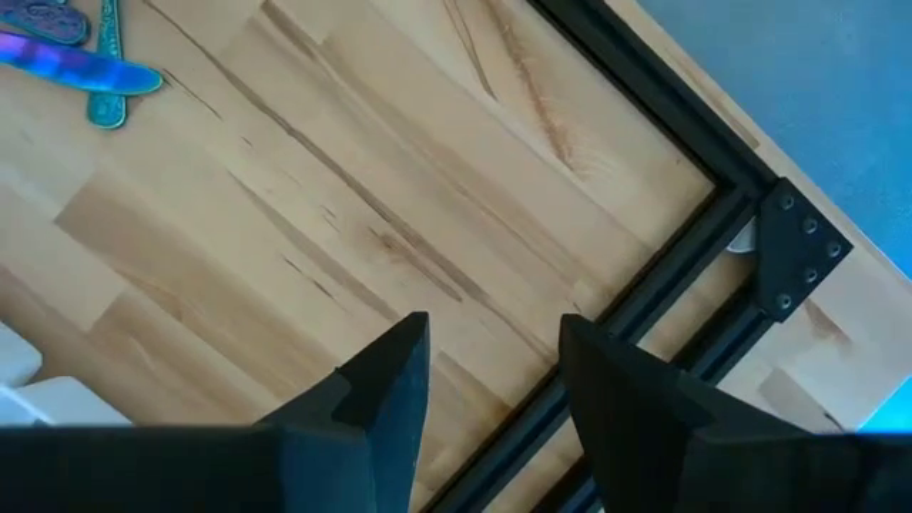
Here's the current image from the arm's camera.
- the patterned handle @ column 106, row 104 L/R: left
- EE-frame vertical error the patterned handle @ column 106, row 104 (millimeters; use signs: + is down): -44
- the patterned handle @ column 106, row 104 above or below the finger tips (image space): above
